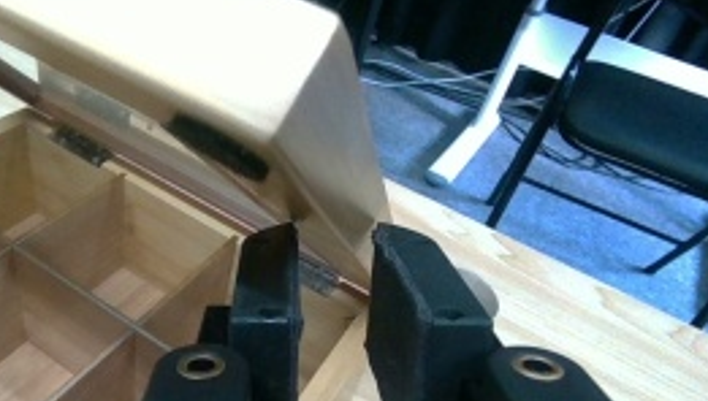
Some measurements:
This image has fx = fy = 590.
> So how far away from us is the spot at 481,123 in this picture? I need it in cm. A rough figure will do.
The distance between the lens and the spot at 481,123 is 183 centimetres.
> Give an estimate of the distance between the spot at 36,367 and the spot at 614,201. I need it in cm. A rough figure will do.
Taking depth into account, the spot at 36,367 and the spot at 614,201 are 175 centimetres apart.
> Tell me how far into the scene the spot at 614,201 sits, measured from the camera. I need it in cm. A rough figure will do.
In camera coordinates, the spot at 614,201 has a depth of 178 centimetres.
